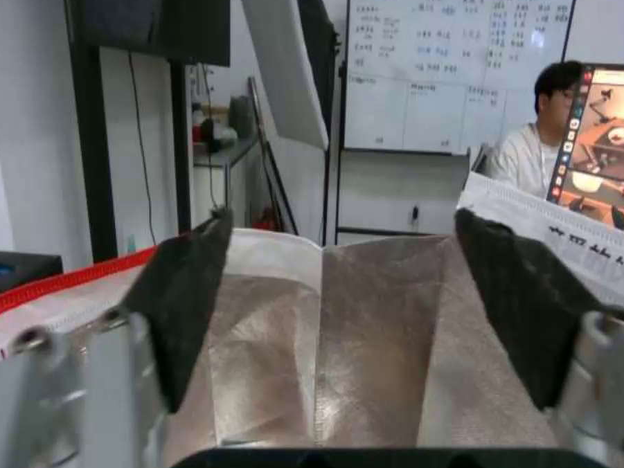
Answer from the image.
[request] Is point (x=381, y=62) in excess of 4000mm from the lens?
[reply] No.
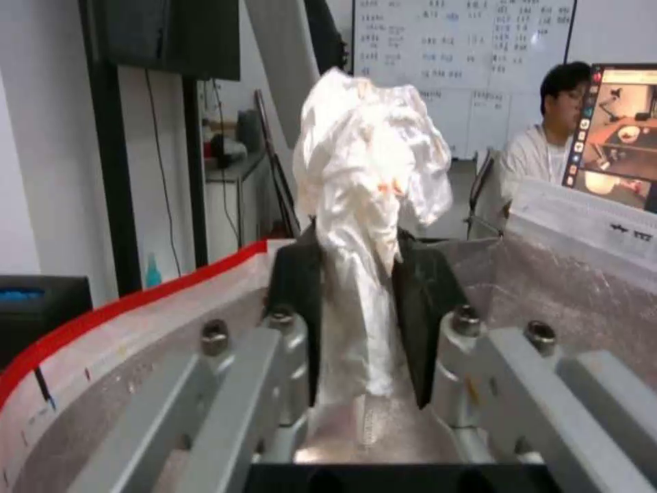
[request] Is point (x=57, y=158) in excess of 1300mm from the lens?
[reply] No.
